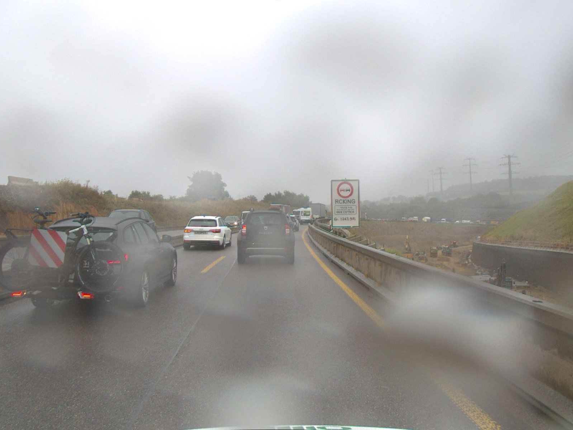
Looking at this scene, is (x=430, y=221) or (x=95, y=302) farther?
(x=430, y=221)

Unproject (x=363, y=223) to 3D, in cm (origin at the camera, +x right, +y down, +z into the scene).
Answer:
(337, 33, 2533)

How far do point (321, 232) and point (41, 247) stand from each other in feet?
60.4

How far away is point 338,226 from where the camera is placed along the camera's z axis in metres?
25.3

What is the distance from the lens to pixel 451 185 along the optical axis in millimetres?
24569

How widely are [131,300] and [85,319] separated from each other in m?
0.76

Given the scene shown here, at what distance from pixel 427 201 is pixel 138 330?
18.8m

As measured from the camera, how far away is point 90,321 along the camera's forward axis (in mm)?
7738

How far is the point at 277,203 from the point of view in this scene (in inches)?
1001

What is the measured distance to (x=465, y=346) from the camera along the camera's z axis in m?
6.49

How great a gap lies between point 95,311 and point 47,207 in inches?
1785

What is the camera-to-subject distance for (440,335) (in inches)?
276

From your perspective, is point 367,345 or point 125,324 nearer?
point 125,324

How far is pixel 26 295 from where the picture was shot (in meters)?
7.58

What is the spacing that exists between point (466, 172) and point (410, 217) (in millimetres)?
2897

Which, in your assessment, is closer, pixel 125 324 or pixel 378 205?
pixel 125 324

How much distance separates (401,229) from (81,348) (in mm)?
19126

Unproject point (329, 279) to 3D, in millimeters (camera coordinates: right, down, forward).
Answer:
(1871, 2664, 25203)

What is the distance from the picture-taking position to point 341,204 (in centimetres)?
2540

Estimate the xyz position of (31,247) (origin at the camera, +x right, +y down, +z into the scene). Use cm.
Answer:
(-340, 41, 765)

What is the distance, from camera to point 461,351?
21.1ft
